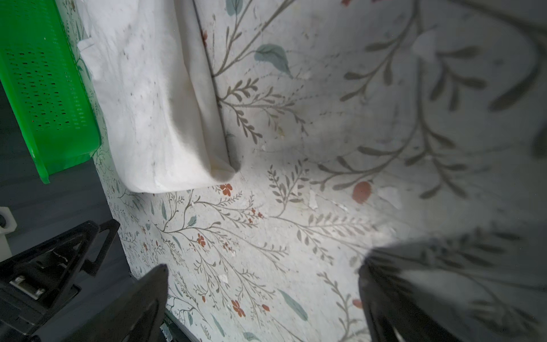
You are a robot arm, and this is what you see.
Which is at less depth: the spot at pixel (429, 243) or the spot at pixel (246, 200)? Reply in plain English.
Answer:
The spot at pixel (429, 243) is closer to the camera.
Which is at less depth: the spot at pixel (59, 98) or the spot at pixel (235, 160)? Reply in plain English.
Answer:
The spot at pixel (235, 160) is closer to the camera.
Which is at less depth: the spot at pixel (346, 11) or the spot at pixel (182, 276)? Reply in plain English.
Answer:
The spot at pixel (346, 11) is closer to the camera.
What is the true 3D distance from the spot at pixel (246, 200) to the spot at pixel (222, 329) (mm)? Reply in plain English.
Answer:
That's roughly 183 millimeters.
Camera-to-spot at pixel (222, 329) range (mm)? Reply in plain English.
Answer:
Depth: 229 millimeters.
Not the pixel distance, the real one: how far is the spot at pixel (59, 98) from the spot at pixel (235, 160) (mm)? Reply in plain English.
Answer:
It's about 418 millimeters.
